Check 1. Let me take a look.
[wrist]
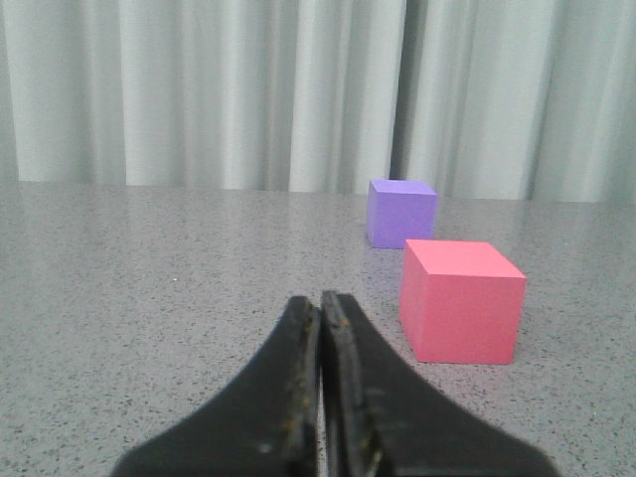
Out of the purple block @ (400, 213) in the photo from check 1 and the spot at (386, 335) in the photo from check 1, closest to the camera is the spot at (386, 335) in the photo from check 1.
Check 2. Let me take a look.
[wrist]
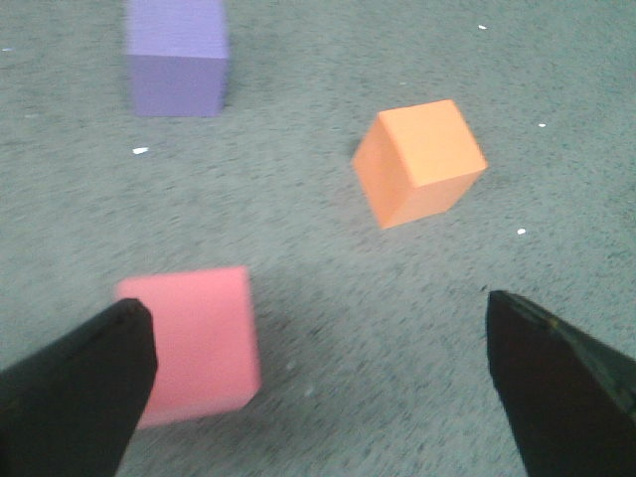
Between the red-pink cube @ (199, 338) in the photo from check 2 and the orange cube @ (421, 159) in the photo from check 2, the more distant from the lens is the orange cube.
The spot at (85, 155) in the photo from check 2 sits 0.326 metres from the camera.
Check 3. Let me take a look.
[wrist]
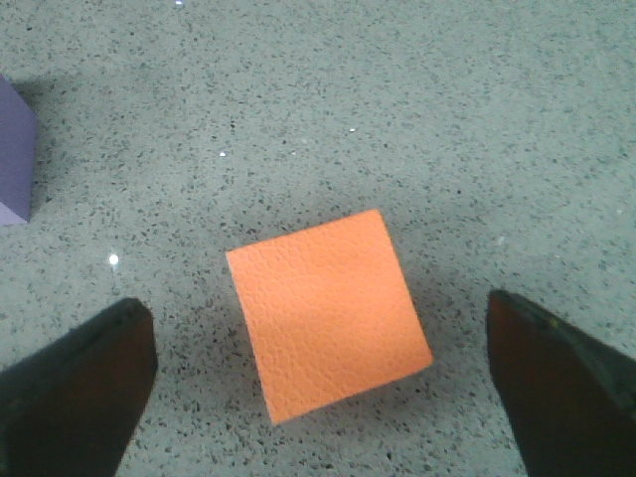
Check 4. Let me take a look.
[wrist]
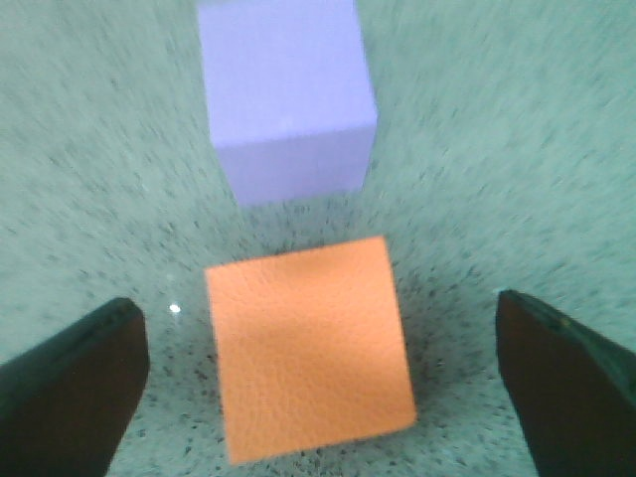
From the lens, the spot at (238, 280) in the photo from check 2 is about 0.246 metres away.
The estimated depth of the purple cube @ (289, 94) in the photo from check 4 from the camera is 0.183 metres.
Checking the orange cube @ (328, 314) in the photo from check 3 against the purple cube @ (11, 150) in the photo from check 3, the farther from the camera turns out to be the purple cube.
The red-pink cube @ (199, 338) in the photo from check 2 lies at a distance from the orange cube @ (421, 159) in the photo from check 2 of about 0.178 metres.
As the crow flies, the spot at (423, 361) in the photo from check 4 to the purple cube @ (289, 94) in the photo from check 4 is 0.123 metres.
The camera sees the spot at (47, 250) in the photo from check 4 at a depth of 0.226 metres.
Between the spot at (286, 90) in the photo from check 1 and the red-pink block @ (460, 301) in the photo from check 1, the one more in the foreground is the red-pink block @ (460, 301) in the photo from check 1.
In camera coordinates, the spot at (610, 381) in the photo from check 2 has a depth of 0.068 metres.
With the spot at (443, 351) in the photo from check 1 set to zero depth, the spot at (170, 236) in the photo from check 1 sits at 0.197 metres.
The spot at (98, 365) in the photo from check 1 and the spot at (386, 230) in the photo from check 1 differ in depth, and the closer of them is the spot at (98, 365) in the photo from check 1.
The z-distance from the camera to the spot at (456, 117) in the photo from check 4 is 0.249 metres.
